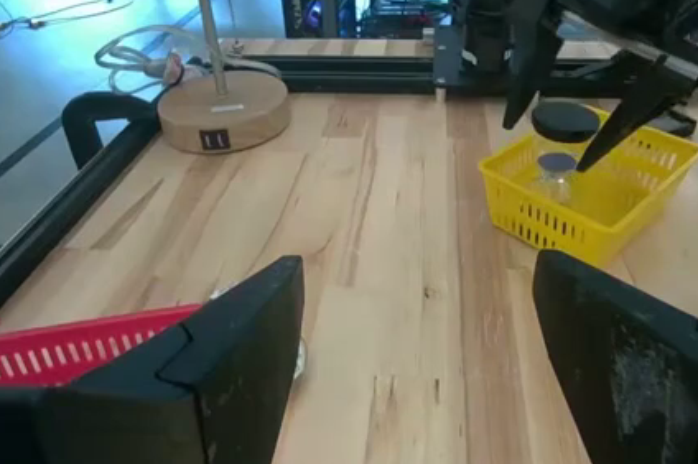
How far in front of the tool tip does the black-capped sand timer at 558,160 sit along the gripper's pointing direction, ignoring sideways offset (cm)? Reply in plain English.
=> About 27.0 cm.
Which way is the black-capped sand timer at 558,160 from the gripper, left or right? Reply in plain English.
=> Going by the photo, right.
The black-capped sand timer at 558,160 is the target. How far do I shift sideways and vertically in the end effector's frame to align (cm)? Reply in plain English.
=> You'd move 12.0 cm right and 6.1 cm down.
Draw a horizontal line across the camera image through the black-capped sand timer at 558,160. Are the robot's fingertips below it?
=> Yes.
